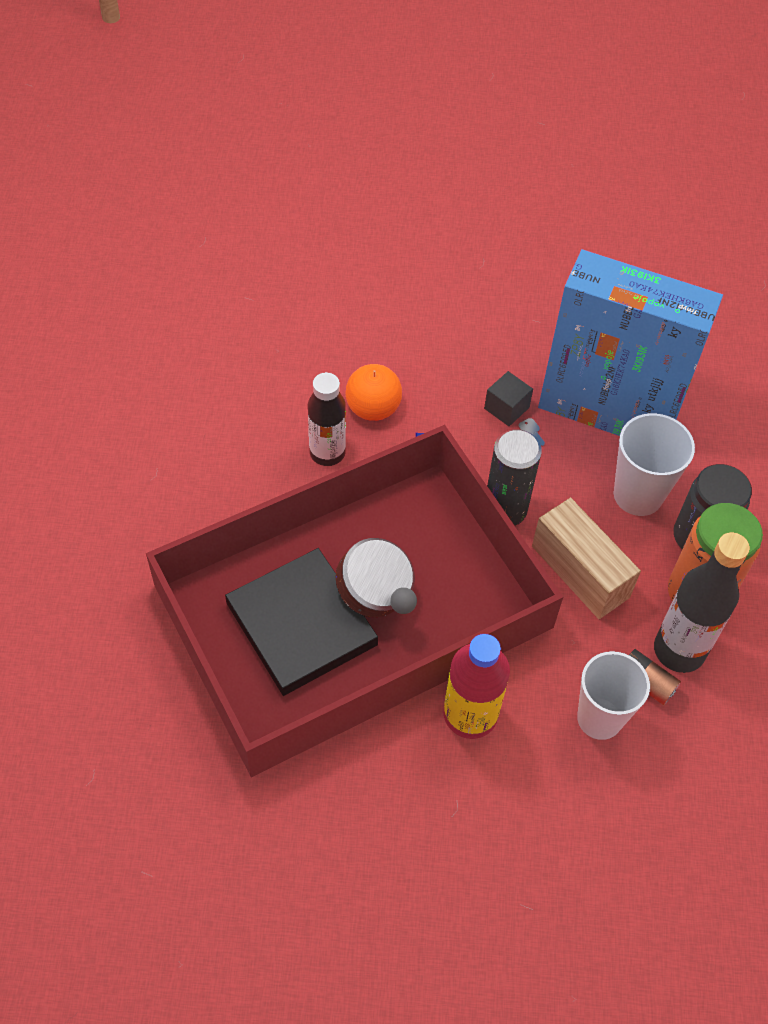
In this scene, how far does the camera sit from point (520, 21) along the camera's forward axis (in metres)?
2.00

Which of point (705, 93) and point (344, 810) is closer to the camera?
point (344, 810)

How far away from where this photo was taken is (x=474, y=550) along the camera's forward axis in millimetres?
1484

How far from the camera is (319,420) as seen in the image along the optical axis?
4.810 feet

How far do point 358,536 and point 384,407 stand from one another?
0.17 metres

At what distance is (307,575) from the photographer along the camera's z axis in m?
1.43

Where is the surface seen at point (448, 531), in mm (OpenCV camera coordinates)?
(77, 23, 1496)

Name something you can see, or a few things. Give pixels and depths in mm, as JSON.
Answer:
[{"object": "box", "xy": [300, 621], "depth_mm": 1403}, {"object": "cube", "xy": [508, 398], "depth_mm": 1555}]

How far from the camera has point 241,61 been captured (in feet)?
6.34

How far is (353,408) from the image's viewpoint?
61.13 inches

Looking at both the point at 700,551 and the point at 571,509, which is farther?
the point at 571,509

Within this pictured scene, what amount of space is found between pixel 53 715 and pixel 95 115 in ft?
3.12

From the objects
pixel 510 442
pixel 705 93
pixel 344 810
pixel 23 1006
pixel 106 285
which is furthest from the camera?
pixel 705 93

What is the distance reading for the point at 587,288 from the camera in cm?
140.4

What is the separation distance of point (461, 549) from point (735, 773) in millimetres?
394

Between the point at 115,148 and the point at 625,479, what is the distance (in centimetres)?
90.4

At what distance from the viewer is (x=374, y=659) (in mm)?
1406

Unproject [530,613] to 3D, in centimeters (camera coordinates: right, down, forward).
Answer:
(15.8, 11.0, 136.2)
